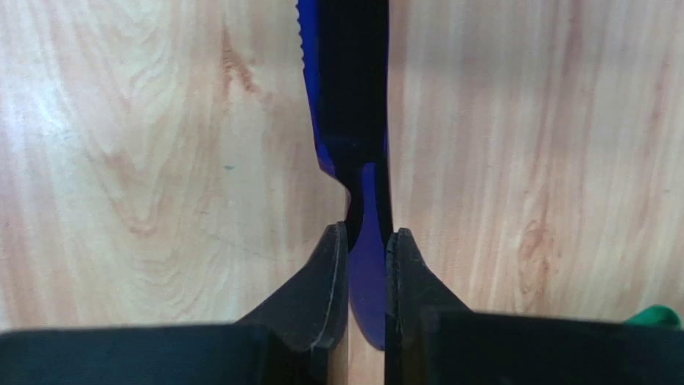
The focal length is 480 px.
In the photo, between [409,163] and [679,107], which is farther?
[679,107]

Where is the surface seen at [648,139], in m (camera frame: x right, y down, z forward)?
(0.182, -0.031, 0.271)

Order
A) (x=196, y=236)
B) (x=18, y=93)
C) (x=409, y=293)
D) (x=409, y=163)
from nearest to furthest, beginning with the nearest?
(x=409, y=293) < (x=18, y=93) < (x=196, y=236) < (x=409, y=163)

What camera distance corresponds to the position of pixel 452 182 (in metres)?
0.23

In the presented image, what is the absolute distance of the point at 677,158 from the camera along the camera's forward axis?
28.6 centimetres

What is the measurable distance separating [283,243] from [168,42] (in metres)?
0.09

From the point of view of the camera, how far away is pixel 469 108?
8.52 inches

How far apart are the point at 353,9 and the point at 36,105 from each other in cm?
11.1

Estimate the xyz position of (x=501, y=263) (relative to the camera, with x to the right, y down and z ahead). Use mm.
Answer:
(87, 39, 256)

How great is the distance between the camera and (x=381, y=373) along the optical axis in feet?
0.81

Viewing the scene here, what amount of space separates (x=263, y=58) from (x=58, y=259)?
10.2 cm

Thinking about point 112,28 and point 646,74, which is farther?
point 646,74

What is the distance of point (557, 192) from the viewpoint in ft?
0.84

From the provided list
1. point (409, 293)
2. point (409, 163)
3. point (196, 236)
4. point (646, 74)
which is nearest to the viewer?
point (409, 293)

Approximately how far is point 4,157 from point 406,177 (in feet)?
0.49

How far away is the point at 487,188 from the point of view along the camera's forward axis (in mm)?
236

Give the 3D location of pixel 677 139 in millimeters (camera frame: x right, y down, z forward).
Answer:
(208, -33, 281)

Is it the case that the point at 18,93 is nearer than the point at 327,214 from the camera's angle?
Yes

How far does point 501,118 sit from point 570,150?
0.177 ft

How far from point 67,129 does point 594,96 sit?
0.24 m

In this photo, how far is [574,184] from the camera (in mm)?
258

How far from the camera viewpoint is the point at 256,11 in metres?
0.17

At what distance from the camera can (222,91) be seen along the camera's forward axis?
174 millimetres
